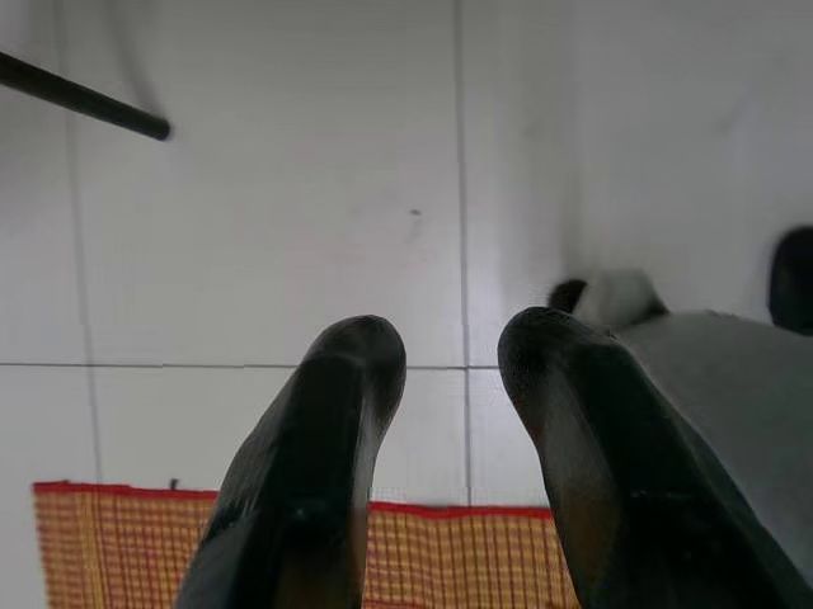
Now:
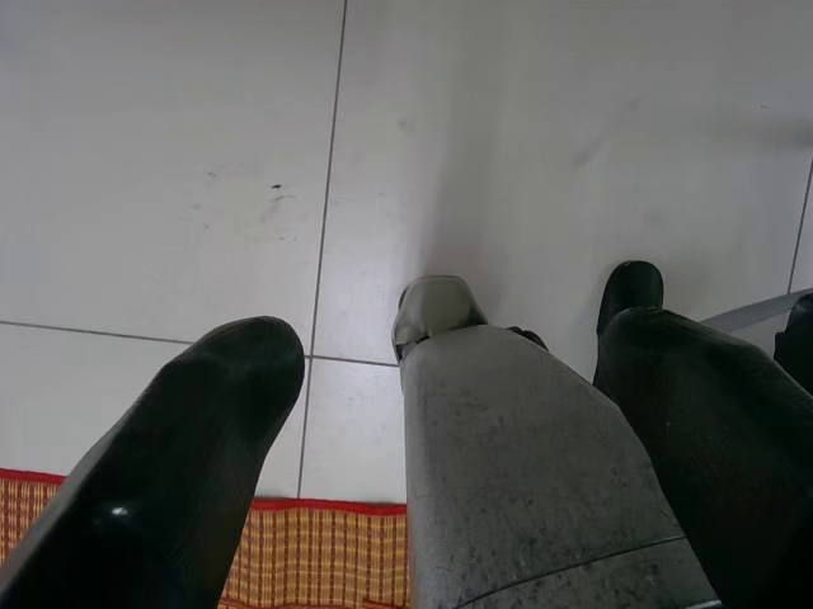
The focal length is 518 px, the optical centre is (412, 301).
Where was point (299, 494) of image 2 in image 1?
[470, 501]
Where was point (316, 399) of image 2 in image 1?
[477, 408]
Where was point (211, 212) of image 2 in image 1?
[358, 245]
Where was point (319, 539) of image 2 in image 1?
[494, 545]
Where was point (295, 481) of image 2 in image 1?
[464, 489]
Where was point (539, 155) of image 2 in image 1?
[675, 135]
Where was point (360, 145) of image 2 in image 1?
[488, 159]
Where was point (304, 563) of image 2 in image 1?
[482, 570]
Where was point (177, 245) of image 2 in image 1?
[332, 279]
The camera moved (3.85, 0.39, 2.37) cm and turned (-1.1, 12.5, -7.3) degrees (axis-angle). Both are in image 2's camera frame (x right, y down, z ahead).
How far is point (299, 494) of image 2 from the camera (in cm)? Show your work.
In image 1: (470, 501)
Lens distortion: small
With the camera's turn undone = (470, 501) rotated by (1.1, -12.5, 7.3) degrees = (332, 489)
Parallax in x = 332 - 299 = 33 px
Pixels from centre = 332 - 412 = -80 px
Depth = (focal length * move right - pixels from centre * move ahead) / parallax = (518 * 3.85 - (-80) * 2.37) / 33 = (1994.3 - (-189.6)) / 33 = 2183.9 / 33 = 66.2 cm
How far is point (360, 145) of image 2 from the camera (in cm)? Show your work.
In image 1: (488, 159)
Lens distortion: small
With the camera's turn undone = (488, 159) rotated by (1.1, -12.5, 7.3) degrees = (393, 154)
Parallax in x = 393 - 360 = 33 px
Pixels from centre = 393 - 412 = -19 px
Depth = (focal length * move right - pixels from centre * move ahead) / parallax = (518 * 3.85 - (-19) * 2.37) / 33 = (1994.3 - (-45.03)) / 33 = 2039.33 / 33 = 61.8 cm
